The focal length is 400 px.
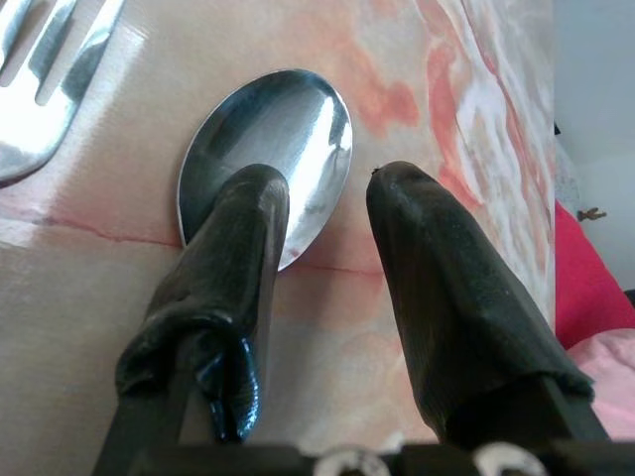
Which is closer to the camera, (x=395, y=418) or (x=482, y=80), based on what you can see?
(x=395, y=418)

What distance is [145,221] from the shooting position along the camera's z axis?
0.087 meters

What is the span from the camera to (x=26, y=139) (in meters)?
0.073

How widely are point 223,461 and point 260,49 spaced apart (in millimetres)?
107

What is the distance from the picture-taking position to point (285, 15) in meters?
0.127

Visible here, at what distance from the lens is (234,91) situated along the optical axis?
11.0 centimetres

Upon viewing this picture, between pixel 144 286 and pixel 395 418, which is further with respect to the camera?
pixel 395 418

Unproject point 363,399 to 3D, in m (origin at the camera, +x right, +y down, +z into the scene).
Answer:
(0.017, 0.053, 0.125)

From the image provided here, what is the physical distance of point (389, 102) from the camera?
16.0cm

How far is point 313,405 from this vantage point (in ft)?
0.364

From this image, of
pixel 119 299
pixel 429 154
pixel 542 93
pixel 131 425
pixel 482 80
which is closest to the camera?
pixel 131 425

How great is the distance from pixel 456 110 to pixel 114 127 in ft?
0.551

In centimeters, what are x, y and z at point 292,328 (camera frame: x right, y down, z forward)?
(-0.5, 2.7, 11.0)

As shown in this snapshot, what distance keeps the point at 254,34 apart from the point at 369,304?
0.299 feet

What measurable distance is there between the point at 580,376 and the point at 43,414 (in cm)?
9.1

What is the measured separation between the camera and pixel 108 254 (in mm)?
82

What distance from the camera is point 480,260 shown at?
0.062m

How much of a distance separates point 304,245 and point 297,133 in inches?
1.43

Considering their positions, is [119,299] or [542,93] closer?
[119,299]

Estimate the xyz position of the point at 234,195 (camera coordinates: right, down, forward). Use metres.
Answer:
(-0.018, -0.008, 0.095)

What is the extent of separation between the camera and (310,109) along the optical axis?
0.132m

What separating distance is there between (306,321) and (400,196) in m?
0.049

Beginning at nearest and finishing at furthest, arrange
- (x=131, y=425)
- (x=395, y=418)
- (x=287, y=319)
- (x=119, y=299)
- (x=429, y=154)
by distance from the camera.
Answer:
1. (x=131, y=425)
2. (x=119, y=299)
3. (x=287, y=319)
4. (x=395, y=418)
5. (x=429, y=154)
